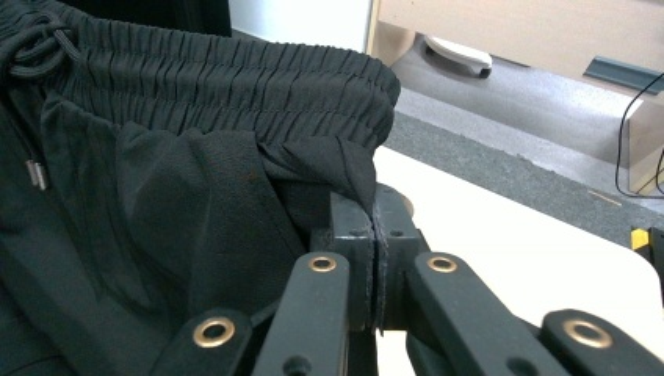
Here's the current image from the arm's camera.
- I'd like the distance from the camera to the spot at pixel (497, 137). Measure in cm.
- around 136.4 centimeters
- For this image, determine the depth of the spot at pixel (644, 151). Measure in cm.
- around 123.3 centimeters
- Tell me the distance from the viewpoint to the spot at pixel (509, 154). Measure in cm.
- around 130.0 centimeters
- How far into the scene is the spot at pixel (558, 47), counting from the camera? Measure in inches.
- around 42.0 inches
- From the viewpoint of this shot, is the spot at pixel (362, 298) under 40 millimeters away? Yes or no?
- no
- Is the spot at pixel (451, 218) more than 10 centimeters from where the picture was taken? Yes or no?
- yes
